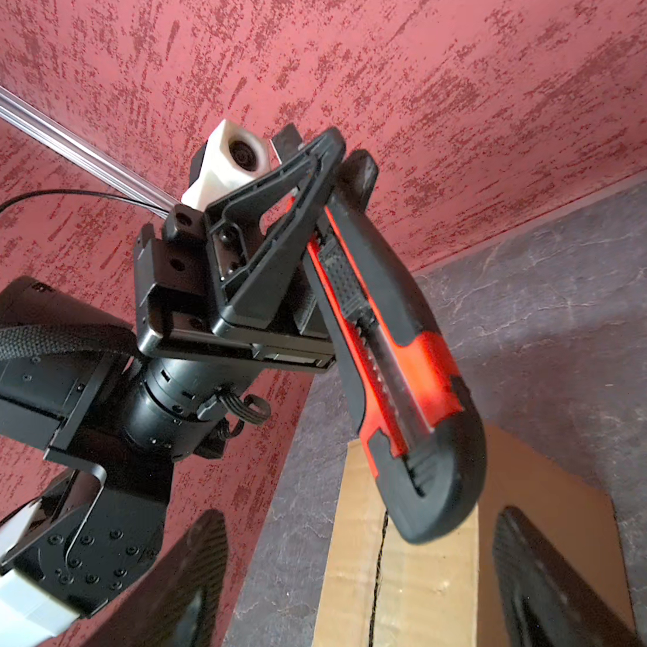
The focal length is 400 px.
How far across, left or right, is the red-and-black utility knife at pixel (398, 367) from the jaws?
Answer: Around 1.5 centimeters right.
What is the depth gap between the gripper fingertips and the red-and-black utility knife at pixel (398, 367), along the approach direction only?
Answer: 3.8 centimeters or so.
